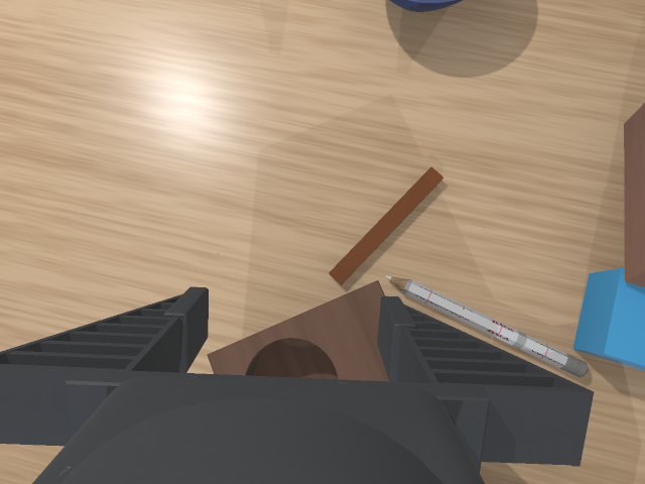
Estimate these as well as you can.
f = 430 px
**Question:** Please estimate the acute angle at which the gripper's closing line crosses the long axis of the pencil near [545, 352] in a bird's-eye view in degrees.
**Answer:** 23

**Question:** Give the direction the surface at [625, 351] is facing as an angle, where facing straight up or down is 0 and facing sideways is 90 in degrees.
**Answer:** 0

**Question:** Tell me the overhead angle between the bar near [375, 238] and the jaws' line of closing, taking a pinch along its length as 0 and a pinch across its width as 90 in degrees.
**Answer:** 48

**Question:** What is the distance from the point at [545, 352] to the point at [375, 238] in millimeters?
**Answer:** 106

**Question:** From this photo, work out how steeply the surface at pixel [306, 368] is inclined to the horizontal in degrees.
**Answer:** 0

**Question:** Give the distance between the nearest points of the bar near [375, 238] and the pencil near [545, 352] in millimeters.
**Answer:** 14

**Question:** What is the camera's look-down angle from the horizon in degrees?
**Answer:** 80

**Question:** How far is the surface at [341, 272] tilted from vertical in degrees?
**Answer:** 89

